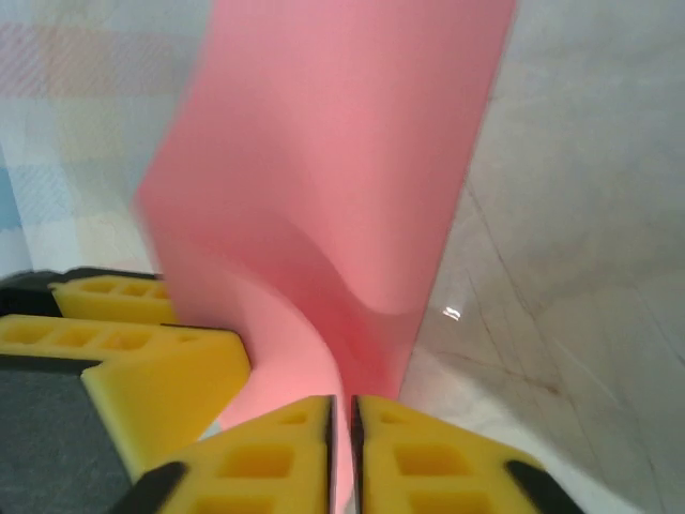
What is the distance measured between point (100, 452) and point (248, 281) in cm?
5.8

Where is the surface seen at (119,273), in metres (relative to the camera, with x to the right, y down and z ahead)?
(-0.078, 0.005, 0.149)

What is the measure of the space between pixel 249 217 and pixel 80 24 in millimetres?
166

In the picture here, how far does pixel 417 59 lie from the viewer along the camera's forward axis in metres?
0.09

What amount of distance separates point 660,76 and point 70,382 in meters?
0.12

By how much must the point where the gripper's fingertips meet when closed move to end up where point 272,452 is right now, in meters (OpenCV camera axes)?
(-0.012, -0.002, -0.022)

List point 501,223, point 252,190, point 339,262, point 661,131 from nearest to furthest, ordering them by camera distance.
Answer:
point 661,131, point 501,223, point 339,262, point 252,190

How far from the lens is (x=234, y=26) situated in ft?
0.40

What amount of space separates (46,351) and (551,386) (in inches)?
4.43

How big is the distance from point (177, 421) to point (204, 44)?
0.12 m

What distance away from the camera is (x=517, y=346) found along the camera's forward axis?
3.41 inches

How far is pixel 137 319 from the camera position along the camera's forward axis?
0.13 meters

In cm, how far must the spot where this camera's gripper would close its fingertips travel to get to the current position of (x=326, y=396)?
0.9

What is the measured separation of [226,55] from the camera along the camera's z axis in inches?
5.10

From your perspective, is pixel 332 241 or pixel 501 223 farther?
pixel 332 241

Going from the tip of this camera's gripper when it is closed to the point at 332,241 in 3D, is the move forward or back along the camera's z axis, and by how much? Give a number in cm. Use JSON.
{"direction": "forward", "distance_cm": 2.3}

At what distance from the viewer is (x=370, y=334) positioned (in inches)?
4.53

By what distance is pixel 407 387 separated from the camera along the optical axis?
113 mm

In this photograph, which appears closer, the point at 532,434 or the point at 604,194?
the point at 604,194

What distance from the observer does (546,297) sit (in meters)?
0.08

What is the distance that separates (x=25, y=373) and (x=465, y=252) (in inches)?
3.85

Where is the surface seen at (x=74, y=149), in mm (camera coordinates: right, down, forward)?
(-178, -74, 282)

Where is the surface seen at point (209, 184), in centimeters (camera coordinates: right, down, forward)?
(-4.8, -2.7, 15.6)

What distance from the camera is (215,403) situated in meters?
0.11

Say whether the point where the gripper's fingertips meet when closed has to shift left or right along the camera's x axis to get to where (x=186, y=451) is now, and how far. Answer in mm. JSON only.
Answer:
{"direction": "left", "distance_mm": 26}

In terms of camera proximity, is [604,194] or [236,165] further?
[236,165]

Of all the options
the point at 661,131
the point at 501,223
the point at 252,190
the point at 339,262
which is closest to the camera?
the point at 661,131
